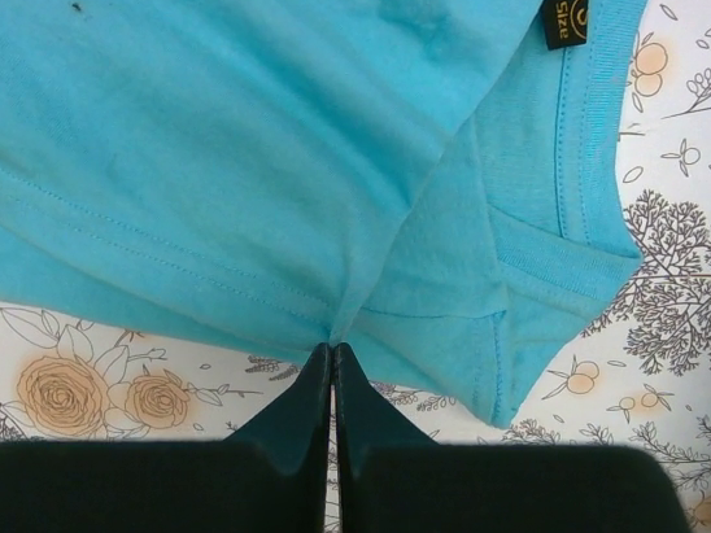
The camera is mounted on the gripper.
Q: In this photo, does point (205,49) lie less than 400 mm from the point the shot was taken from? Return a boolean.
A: True
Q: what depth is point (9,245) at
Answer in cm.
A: 18.5 cm
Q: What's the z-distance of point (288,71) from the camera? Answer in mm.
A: 155 mm
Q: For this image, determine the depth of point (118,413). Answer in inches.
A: 8.4 in
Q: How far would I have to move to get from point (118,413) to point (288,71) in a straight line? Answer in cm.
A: 15.8 cm
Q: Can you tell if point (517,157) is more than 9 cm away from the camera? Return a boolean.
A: True
